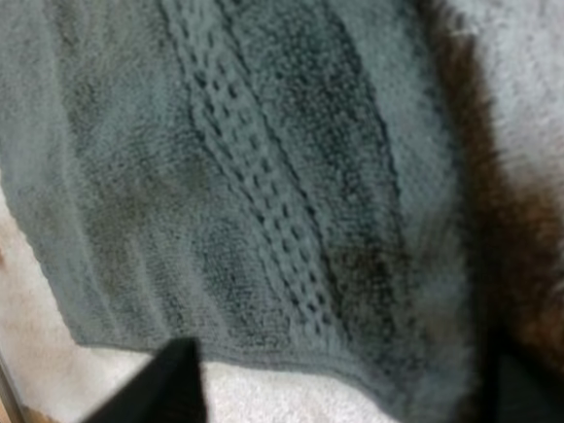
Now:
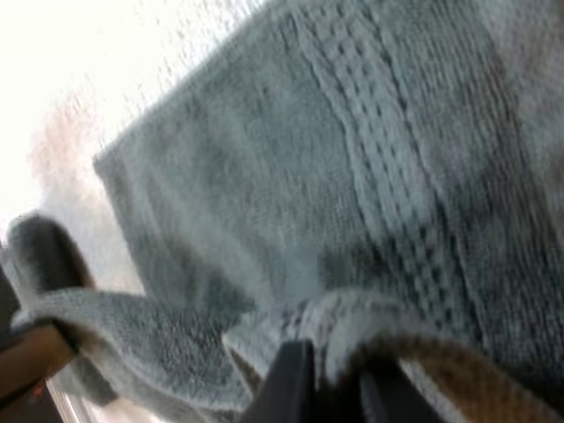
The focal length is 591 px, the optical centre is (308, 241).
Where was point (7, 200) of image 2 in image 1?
out of view
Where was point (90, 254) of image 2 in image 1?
out of view
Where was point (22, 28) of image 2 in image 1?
out of view
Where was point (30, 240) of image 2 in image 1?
out of view
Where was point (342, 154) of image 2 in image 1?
out of view
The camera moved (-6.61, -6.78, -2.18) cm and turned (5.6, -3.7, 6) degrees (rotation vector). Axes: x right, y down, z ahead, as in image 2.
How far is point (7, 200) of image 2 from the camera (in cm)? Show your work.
In image 1: out of view, so can't triangulate
Depth ≈ 54.4 cm
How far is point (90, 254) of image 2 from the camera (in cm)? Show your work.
In image 1: out of view, so can't triangulate
Depth ≈ 41.7 cm
